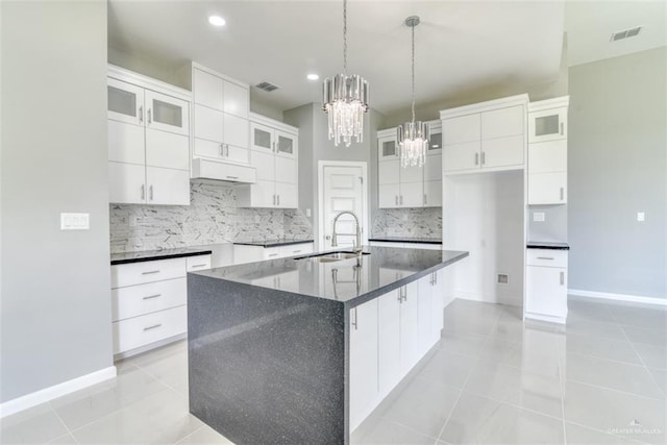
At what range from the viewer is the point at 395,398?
80.3 inches

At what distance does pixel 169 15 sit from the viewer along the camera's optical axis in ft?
8.39

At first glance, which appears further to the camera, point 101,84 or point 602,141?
point 602,141

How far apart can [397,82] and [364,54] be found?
88 centimetres

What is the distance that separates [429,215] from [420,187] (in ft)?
1.71

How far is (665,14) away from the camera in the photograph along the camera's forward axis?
3.35m

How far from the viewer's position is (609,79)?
13.9 feet

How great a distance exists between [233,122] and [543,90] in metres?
3.91

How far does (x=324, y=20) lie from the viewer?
2.62 meters

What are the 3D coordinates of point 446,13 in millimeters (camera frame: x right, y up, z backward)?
(933, 1729, -2551)

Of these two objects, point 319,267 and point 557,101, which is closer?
point 319,267

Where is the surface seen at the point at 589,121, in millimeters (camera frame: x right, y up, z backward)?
(3625, 1432, -4379)

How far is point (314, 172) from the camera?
4.54 m

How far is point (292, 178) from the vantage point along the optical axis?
4.63 meters

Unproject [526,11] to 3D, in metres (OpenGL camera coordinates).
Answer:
(1.61, 1.75, -2.57)

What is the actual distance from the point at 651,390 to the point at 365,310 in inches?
84.2

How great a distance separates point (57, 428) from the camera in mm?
1784

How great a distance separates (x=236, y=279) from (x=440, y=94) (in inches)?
156

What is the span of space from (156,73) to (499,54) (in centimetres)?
368

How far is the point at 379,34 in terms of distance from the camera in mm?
2859

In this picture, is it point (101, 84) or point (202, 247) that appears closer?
point (101, 84)

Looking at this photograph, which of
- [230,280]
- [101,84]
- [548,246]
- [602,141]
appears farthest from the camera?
[602,141]

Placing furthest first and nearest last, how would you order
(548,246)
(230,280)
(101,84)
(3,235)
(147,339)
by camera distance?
(548,246)
(147,339)
(101,84)
(3,235)
(230,280)
